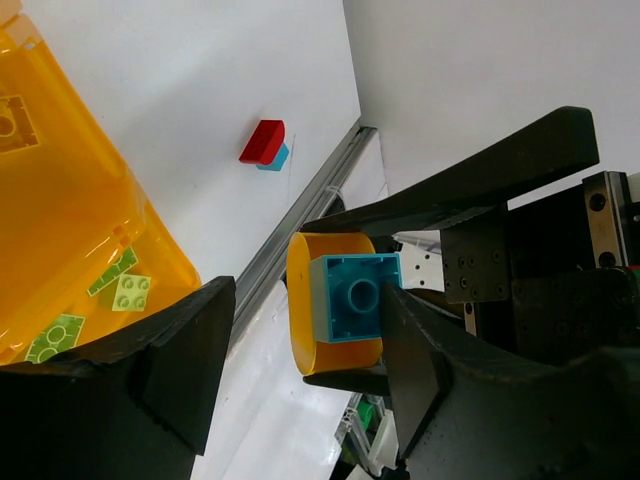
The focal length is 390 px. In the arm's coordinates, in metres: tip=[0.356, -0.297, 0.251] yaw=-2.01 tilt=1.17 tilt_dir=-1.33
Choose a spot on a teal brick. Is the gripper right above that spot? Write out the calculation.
Teal brick: pixel (355, 297)
Spot straight below the gripper: (304, 287)
Gap right in the image ≈ 0.011 m
Gap up in the image ≈ -0.005 m
Image right, in the arm's axes = (cos(yaw), sin(yaw)) = (cos(-2.01), sin(-2.01)) = (-0.425, -0.905)
Image up, in the arm's axes = (-sin(yaw), cos(yaw)) = (0.905, -0.425)
Move = gap right · image right + gap up · image up = 0.011 · (-0.425, -0.905) + (-0.005) · (0.905, -0.425) = (-0.009, -0.008) m
Target = tip + move = (0.356, -0.297) + (-0.009, -0.008) = (0.347, -0.305) m
Length of the move = √((-0.009)² + (-0.008)²) = 0.012 m
Lined up (within 0.02 m)? 0.012 < 0.02, so yes
